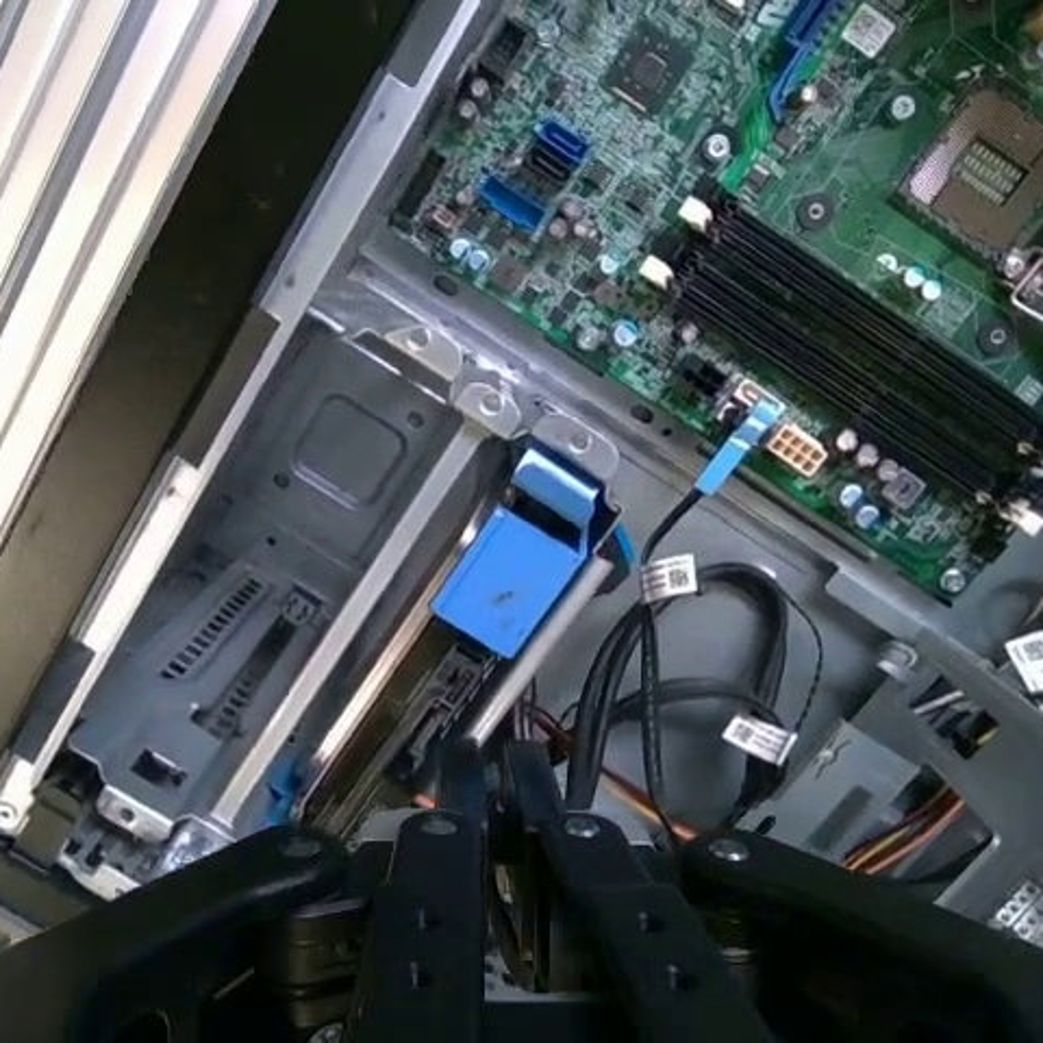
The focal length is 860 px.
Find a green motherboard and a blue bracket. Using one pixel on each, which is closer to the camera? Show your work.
Green motherboard: pixel (815, 114), depth ≈ 27.7 cm
Blue bracket: pixel (550, 520), depth ≈ 17.4 cm
Depths: 17.4 < 27.7
Closer to the camera: blue bracket
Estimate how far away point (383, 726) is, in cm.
19.0
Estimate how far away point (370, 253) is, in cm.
30.6
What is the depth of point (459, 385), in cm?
16.7
